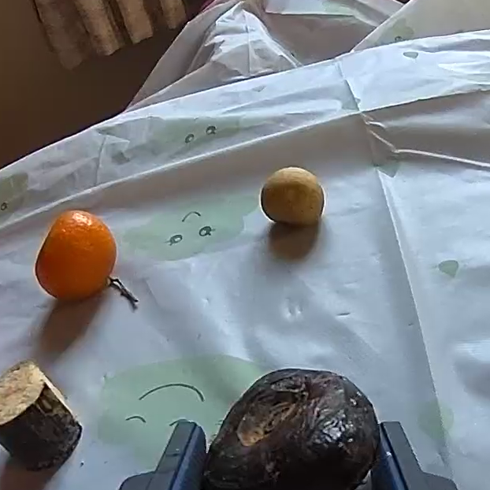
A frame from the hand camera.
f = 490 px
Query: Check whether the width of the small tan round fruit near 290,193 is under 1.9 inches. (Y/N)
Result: Y
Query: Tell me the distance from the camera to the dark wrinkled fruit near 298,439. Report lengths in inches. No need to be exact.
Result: 4 inches
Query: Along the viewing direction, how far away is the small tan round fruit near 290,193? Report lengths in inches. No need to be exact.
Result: 7 inches
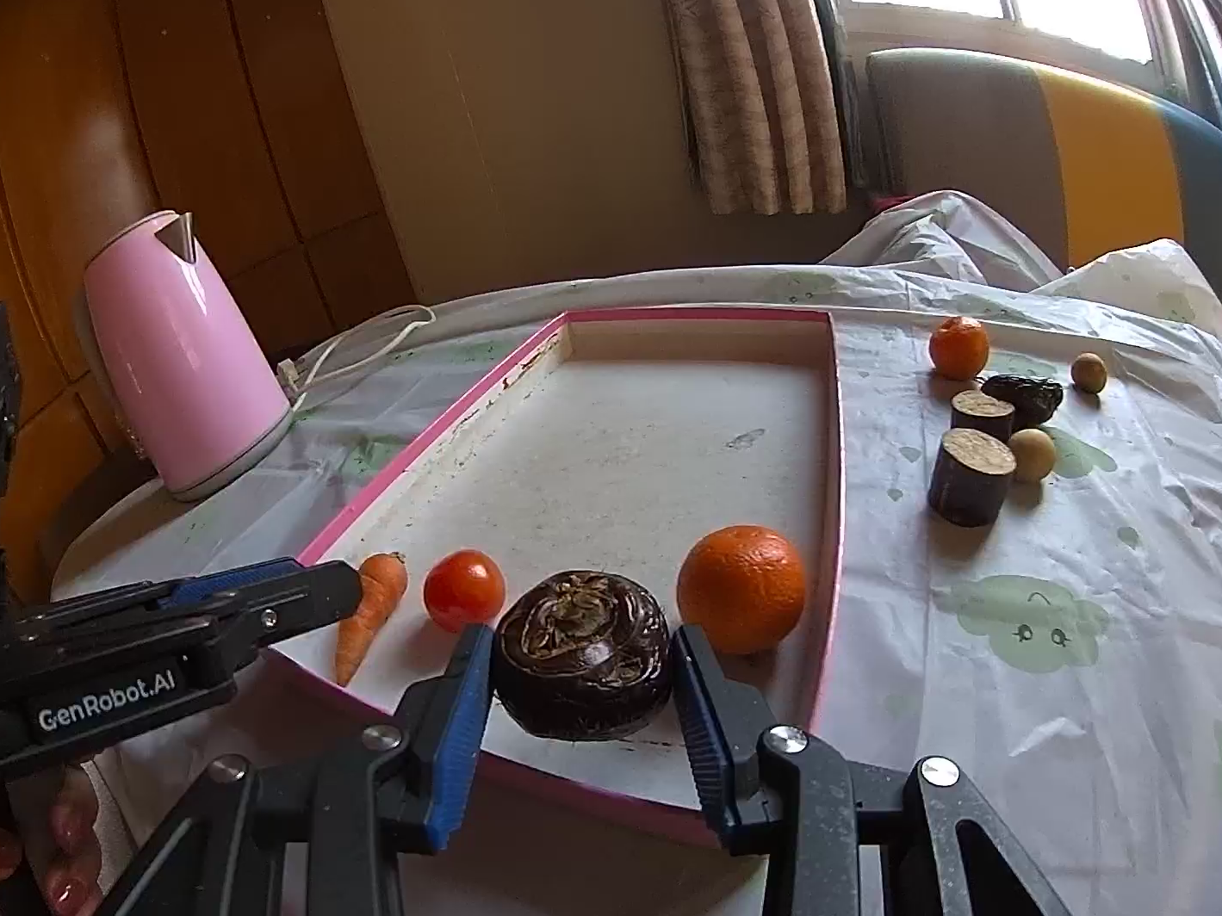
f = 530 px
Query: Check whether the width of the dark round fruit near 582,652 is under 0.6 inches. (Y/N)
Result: N
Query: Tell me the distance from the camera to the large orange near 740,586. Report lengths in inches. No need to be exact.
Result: 5 inches
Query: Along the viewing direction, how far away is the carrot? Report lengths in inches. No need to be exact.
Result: 8 inches
